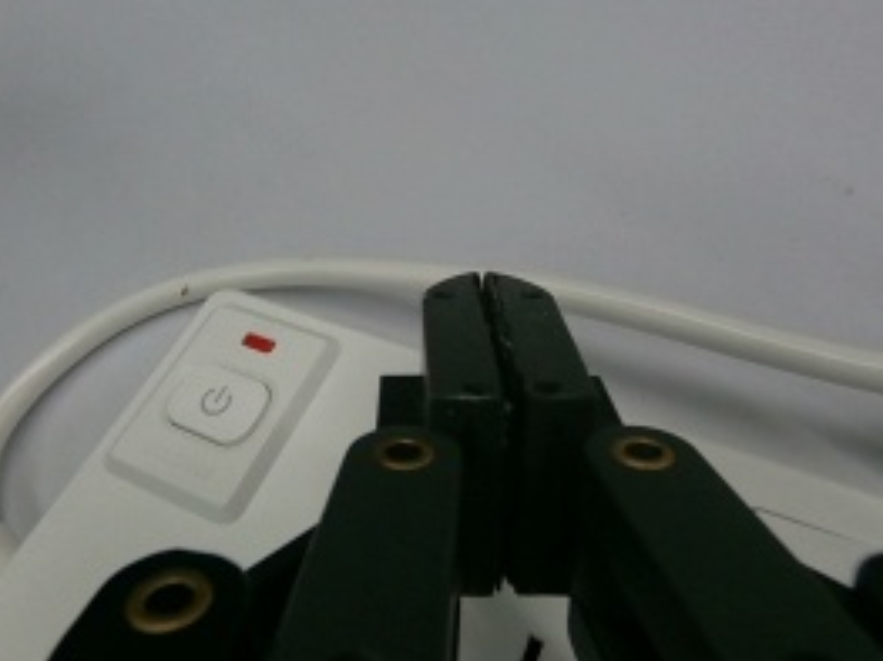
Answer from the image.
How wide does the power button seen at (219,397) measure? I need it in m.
0.012

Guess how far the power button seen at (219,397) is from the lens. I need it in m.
0.129

